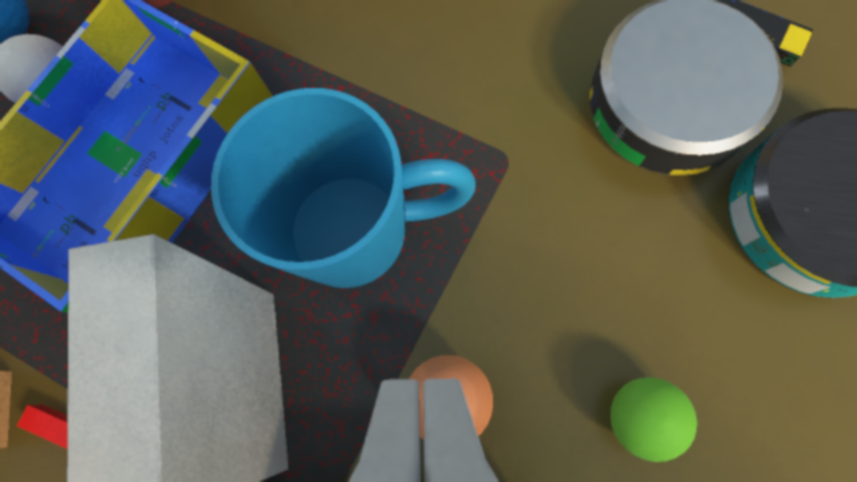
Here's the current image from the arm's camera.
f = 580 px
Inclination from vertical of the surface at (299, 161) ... 5°
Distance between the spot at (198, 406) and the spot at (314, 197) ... 13.6 cm
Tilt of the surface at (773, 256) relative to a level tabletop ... 90°
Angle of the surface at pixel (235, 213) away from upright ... 4°
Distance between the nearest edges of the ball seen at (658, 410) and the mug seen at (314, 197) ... 10.8 cm
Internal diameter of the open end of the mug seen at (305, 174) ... 7.0 cm
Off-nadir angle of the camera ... 15°
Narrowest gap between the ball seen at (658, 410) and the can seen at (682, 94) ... 10.3 cm
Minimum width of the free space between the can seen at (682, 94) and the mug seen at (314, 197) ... 7.9 cm
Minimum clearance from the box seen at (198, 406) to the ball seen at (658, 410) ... 15.0 cm
